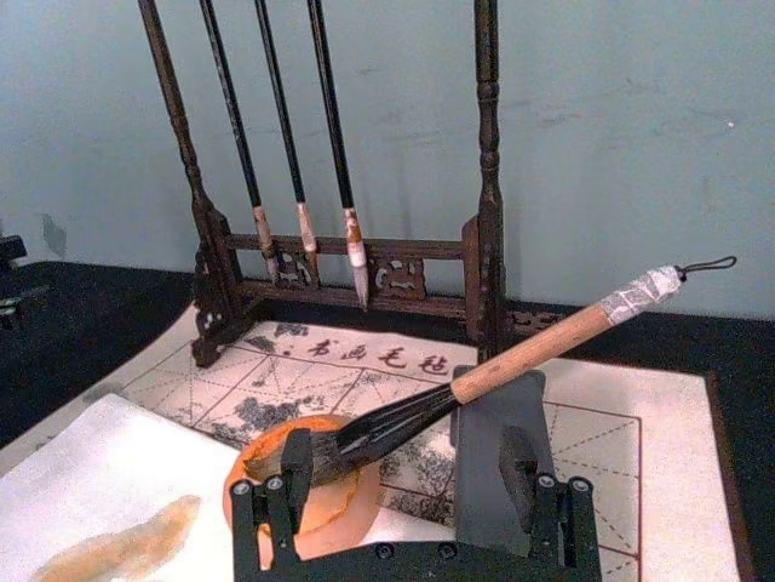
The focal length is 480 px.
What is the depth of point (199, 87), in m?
0.519
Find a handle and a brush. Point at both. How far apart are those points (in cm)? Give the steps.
Handle: pixel (660, 284), depth ≈ 20.5 cm
Brush: pixel (372, 435), depth ≈ 25.8 cm
Offset in the image plane ≈ 15.0 cm
Depth offset = 25.8 − 20.5 = 5.3 cm
Straight-line distance = √(offset in the image plane² + depth offset²) = √(15.0² + 5.3²) = 15.9 cm
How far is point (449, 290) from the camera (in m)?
0.488
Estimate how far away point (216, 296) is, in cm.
43.6
